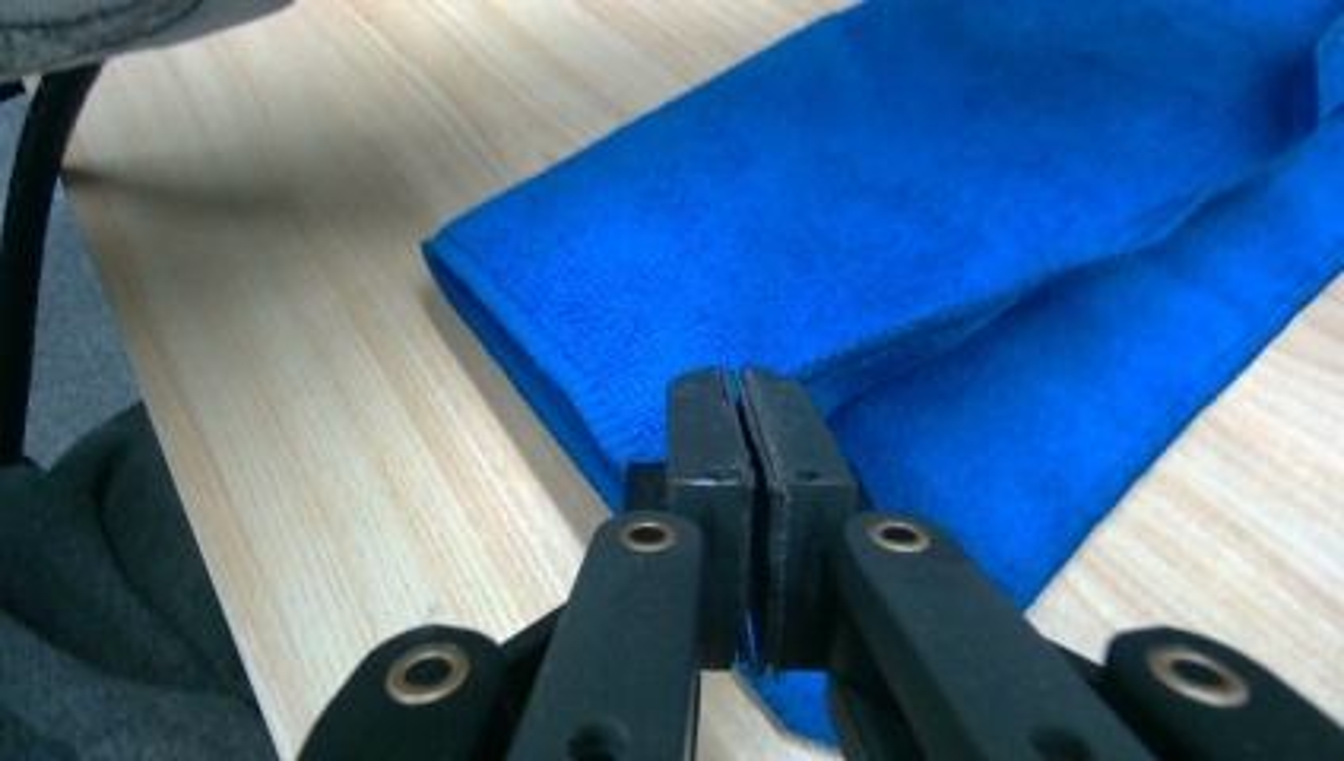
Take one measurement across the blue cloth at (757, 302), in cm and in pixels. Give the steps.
Actual size ≈ 21.3 cm
Endpoints: (454, 302), (1304, 302)
Size in the image = 1304 − 454 = 850 px
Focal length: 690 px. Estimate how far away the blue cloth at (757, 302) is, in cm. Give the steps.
Distance from the camera = focal length × actual size ÷ size in the image = 690 × 21.3 ÷ 850 = 17.3 cm
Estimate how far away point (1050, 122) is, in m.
0.204
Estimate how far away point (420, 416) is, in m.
0.169
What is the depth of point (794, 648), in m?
0.078
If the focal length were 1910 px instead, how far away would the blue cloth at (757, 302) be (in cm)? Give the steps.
Distance from the camera = focal length × actual size ÷ size in the image = 1910 × 21.3 ÷ 850 = 47.9 cm
